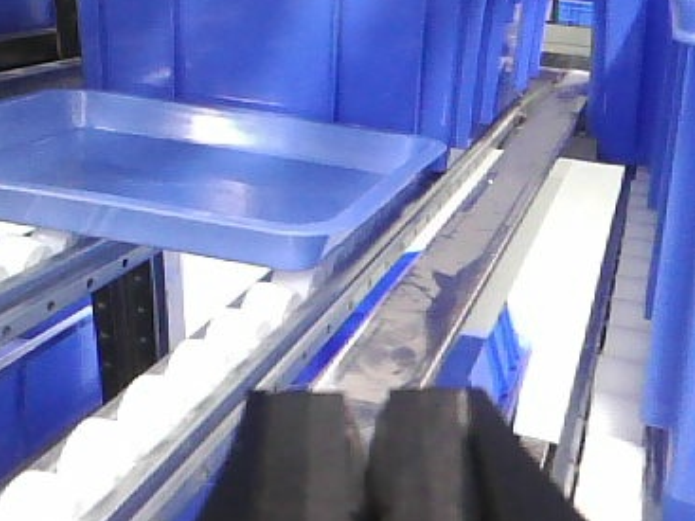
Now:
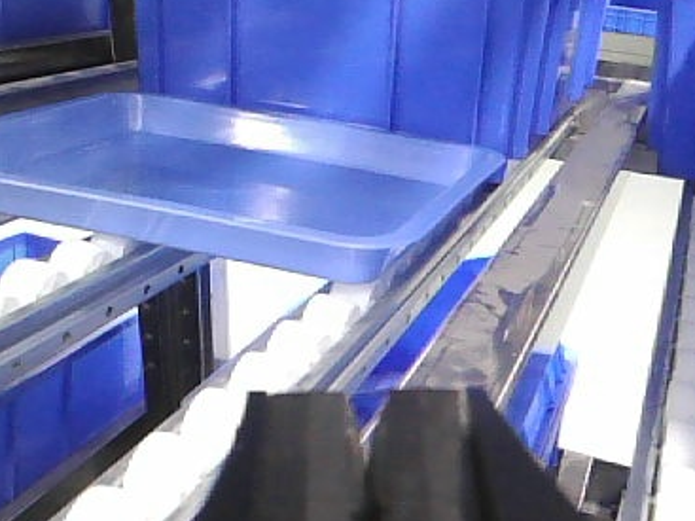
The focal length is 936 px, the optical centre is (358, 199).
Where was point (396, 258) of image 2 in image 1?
[338, 246]
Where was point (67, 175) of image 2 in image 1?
[9, 172]
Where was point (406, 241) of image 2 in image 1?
[346, 229]
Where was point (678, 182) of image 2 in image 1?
[618, 168]
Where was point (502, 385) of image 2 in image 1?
[430, 362]
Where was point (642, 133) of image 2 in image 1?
[583, 121]
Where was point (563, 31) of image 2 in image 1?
[503, 22]
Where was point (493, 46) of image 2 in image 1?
[433, 37]
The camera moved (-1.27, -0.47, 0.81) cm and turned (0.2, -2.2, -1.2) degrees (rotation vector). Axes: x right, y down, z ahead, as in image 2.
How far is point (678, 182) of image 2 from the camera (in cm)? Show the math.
In image 1: (618, 168)
Lens distortion: small
With the camera's turn undone = (618, 168) rotated by (-0.2, 2.2, 1.2) degrees = (658, 177)
Disparity in x = 658 − 678 = -20 px
Pixels from centre = 658 − 358 = 300 px
Depth = (focal length × move right − pixels from centre × move ahead) ÷ disparity = (936 × (-1.27) − 300 × 0.81) ÷ (-20) = (-1188.72 − 243) ÷ (-20) = -1431.72 ÷ (-20) = 71.6 cm
